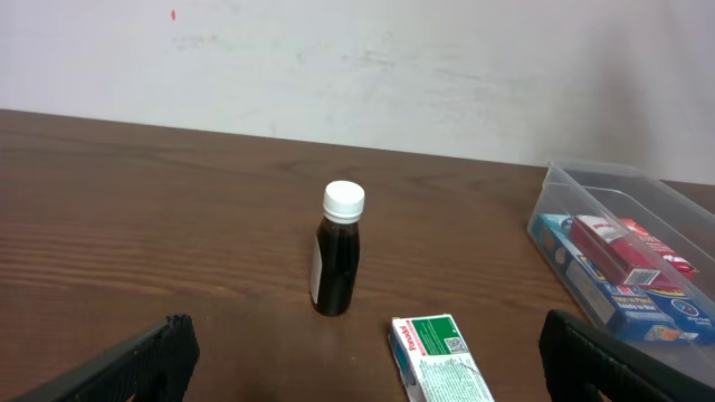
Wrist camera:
* **the white cap_width:** 3 centimetres
* **the bottle_width:** 3 centimetres
* **the white cap observed depth:** 26 centimetres
* **estimated 3D distance, the box at 440,374 to the container at 604,190:** 34 centimetres
